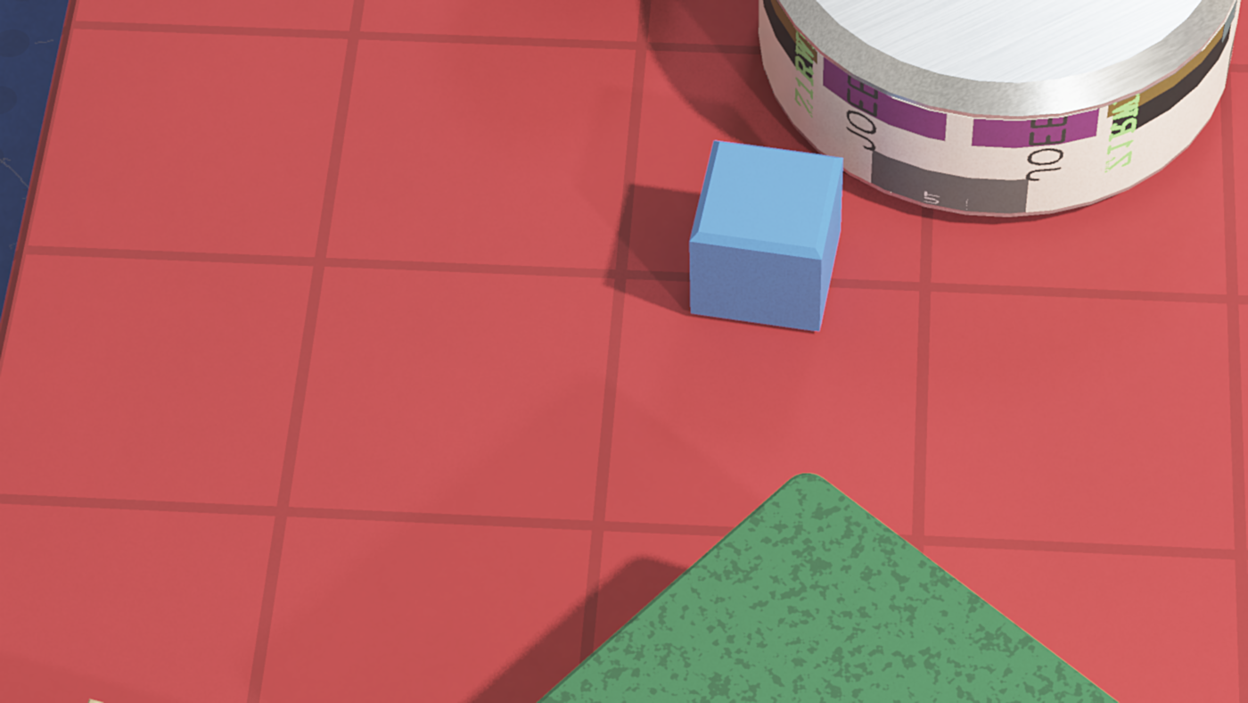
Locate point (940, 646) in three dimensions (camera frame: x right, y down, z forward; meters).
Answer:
(0.047, 0.044, 0.561)

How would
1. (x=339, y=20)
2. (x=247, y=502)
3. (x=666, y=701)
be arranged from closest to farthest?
(x=666, y=701), (x=247, y=502), (x=339, y=20)

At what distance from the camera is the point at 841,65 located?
63.9 centimetres

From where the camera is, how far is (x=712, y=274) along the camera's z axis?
2.086 feet

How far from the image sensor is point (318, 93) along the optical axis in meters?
0.679

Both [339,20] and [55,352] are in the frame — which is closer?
[55,352]

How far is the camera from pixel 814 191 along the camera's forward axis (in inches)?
24.96

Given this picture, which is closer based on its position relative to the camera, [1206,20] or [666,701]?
[666,701]

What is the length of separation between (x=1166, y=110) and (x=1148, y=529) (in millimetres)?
76

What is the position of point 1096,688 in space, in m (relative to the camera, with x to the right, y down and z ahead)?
(0.070, 0.050, 0.556)

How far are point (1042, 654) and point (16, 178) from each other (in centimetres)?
104.8

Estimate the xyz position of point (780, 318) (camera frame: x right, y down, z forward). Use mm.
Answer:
(27, -6, 642)

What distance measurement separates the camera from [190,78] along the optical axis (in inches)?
26.86

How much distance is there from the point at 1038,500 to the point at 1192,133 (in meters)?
0.079

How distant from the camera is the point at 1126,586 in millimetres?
612

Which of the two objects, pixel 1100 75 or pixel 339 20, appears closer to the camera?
pixel 1100 75

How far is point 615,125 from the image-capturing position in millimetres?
673

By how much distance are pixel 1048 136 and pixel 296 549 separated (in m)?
0.145

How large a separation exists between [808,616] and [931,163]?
11.1 cm

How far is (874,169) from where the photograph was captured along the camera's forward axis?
65.4cm

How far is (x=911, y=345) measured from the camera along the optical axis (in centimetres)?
64.2

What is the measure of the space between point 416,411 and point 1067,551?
112 mm

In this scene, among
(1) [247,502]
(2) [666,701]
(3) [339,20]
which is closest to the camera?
(2) [666,701]
